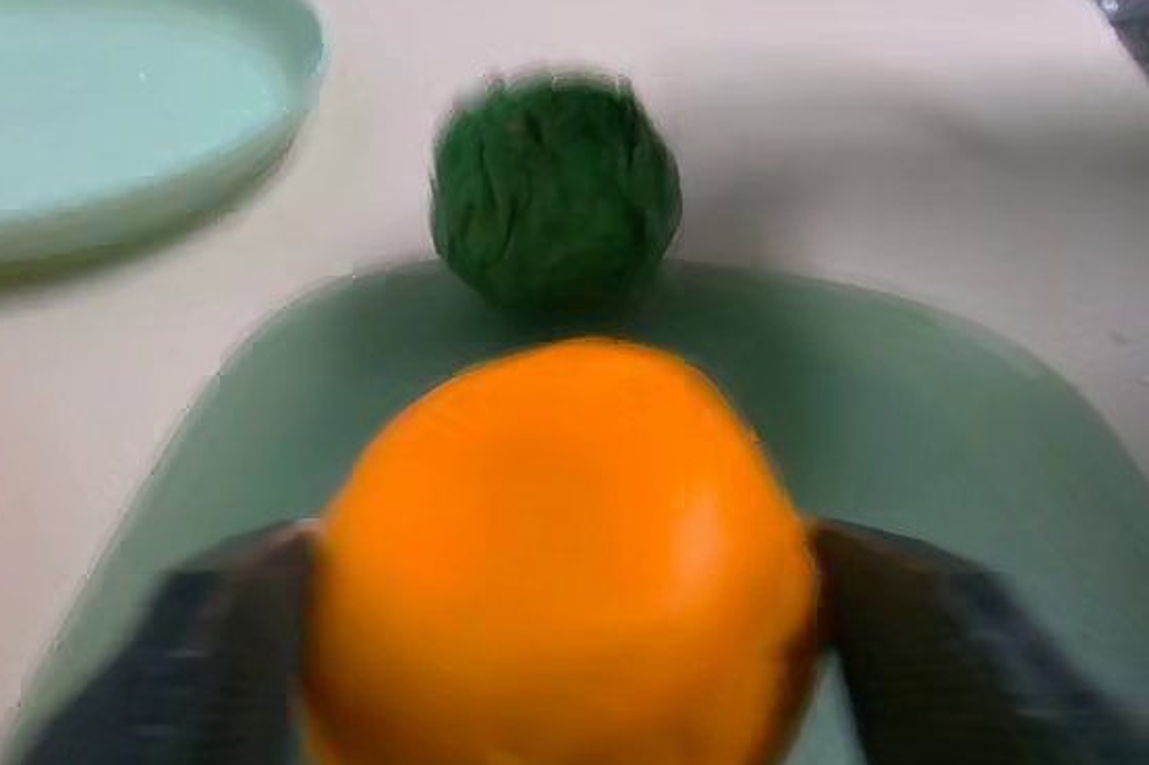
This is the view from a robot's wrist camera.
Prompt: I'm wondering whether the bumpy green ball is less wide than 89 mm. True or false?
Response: True.

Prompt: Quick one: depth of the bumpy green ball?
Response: It's roughly 179 mm from the lens.

